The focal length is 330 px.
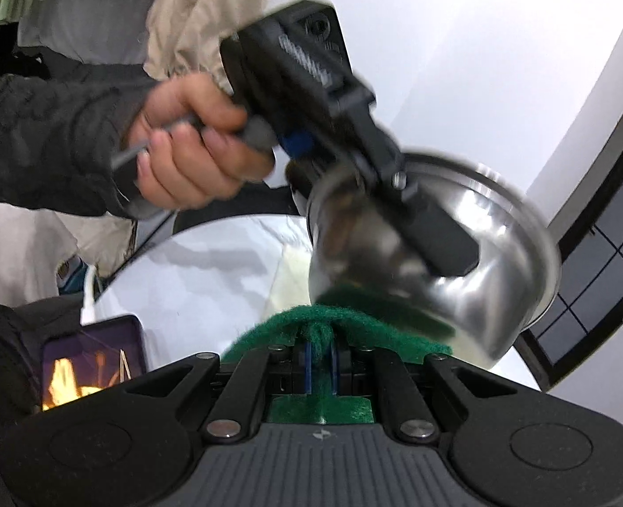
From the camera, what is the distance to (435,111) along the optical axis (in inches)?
26.41

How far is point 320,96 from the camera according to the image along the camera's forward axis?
4.90 inches

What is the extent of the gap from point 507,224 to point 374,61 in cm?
67.9

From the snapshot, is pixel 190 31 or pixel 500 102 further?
pixel 500 102

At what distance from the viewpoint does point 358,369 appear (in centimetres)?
9.0

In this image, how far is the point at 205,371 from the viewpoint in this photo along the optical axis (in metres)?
0.077

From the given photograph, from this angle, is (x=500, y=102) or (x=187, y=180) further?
(x=500, y=102)

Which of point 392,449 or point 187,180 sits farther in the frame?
point 187,180

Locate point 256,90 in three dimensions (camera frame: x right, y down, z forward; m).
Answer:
(-0.030, -0.085, 0.159)

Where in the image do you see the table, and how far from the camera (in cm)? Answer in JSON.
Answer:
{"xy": [193, 273], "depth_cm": 27.0}

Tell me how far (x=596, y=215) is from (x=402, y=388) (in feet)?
6.687

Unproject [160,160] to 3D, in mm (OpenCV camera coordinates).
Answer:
(-85, -52, 168)

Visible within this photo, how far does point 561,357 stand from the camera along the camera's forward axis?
57.87 inches

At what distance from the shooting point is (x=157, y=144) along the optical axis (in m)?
0.166

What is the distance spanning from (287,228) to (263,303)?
5.03 inches

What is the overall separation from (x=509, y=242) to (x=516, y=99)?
582mm

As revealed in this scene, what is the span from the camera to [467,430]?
51 millimetres

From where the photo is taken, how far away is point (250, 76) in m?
0.155
